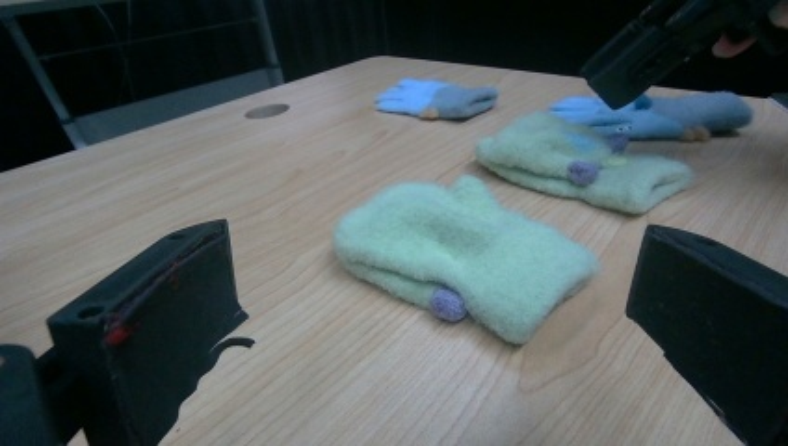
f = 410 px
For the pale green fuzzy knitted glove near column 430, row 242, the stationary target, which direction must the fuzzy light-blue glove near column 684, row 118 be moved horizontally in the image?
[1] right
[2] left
[2] left
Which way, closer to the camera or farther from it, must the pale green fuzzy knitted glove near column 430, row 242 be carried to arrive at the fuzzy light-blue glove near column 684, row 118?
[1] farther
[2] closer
[1] farther
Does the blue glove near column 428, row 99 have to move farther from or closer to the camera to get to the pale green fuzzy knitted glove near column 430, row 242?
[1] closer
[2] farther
[1] closer
